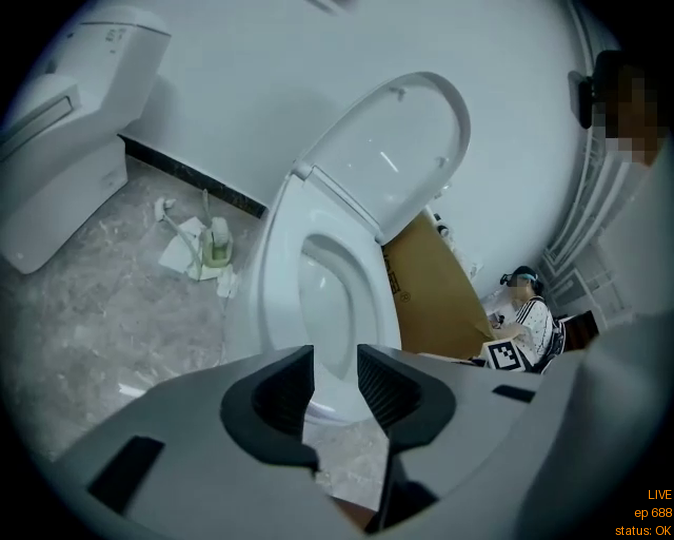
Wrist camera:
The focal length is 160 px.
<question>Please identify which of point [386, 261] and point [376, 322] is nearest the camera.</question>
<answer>point [376, 322]</answer>
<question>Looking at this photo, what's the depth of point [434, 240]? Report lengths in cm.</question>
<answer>around 46.7 cm</answer>
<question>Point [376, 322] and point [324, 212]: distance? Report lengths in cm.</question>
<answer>around 30.4 cm</answer>
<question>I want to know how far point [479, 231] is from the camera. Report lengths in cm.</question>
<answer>around 102.5 cm</answer>
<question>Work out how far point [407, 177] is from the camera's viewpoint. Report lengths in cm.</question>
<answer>around 45.3 cm</answer>
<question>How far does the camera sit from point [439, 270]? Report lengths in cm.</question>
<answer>around 42.6 cm</answer>
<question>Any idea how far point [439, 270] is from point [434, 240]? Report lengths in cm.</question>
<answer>around 10.9 cm</answer>
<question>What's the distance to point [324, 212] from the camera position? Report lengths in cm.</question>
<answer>around 39.1 cm</answer>
